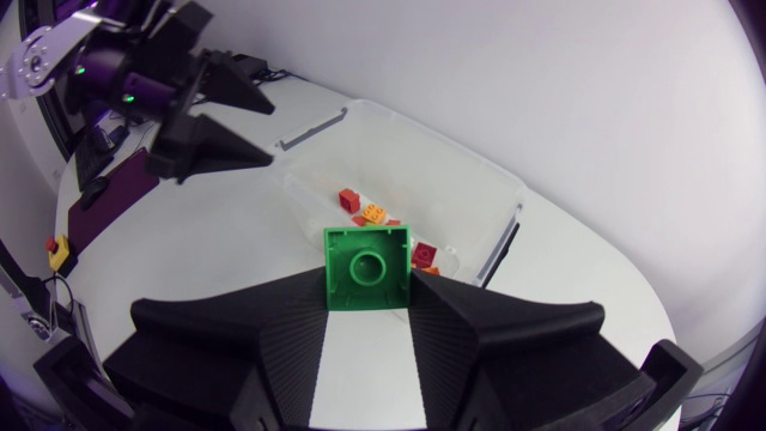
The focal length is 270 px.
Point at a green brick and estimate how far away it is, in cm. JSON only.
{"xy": [352, 269], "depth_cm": 9.5}
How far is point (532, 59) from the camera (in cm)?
39.6
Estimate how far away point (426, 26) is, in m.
0.495
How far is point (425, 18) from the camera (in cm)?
48.4
